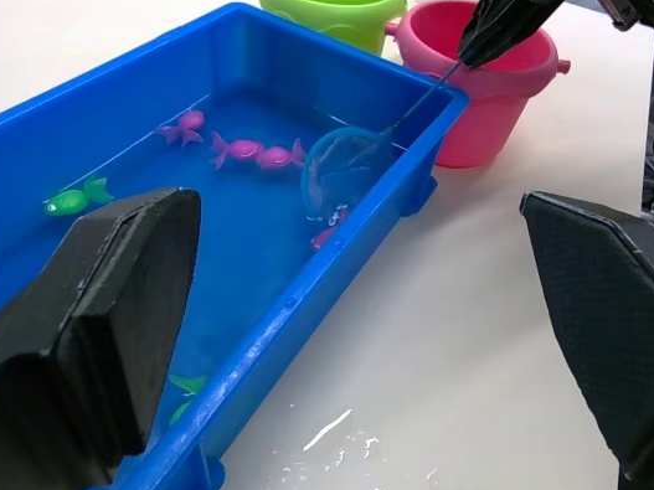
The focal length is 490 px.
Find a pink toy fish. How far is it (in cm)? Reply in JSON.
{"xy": [186, 125], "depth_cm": 34.5}
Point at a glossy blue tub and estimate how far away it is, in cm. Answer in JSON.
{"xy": [272, 82], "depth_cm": 38.1}
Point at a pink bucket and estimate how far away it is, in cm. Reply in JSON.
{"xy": [498, 88], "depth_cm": 29.4}
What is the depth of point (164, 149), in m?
0.339
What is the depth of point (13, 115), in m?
0.248
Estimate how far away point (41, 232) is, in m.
0.284
